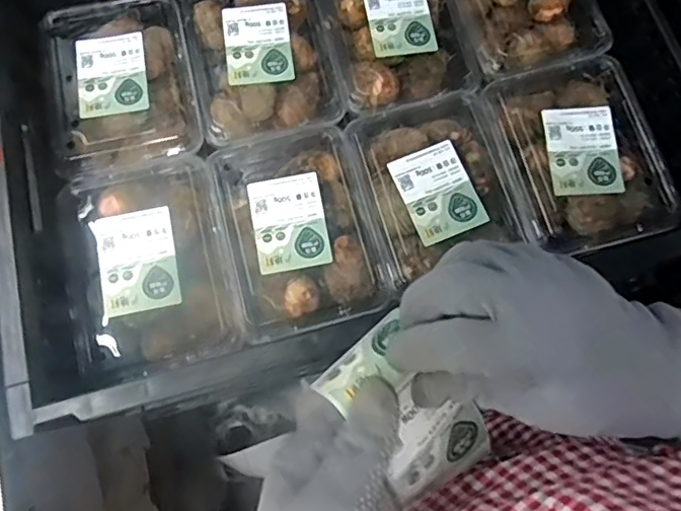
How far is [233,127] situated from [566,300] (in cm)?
35.8

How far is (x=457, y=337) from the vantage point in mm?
266

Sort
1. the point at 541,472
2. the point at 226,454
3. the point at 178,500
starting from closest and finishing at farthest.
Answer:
the point at 541,472, the point at 178,500, the point at 226,454

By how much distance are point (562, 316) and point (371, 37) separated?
0.374 meters

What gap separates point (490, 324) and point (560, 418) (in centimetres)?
5.5

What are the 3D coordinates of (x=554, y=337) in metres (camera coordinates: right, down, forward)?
(0.087, 0.032, 0.244)

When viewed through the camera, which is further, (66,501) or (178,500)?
(178,500)

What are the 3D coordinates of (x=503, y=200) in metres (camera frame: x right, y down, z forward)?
(0.145, -0.051, 0.519)

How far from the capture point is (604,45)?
560mm

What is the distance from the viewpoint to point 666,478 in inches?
11.00

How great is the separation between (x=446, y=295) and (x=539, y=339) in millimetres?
43

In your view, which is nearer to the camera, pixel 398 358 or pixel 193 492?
pixel 398 358

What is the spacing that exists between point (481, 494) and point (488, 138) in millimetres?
317

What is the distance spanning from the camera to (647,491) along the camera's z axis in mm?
270

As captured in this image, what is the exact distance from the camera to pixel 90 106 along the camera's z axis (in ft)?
1.617

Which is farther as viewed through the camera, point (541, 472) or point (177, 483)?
point (177, 483)

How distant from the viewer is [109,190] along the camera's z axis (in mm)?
485

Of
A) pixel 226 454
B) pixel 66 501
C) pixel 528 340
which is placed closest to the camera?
pixel 528 340

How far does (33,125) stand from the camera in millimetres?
487

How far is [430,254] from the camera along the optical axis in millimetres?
513

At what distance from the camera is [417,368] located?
0.280 meters

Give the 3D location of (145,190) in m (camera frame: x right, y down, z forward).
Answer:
(-0.168, -0.057, 0.490)

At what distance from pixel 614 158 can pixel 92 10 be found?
0.515 metres
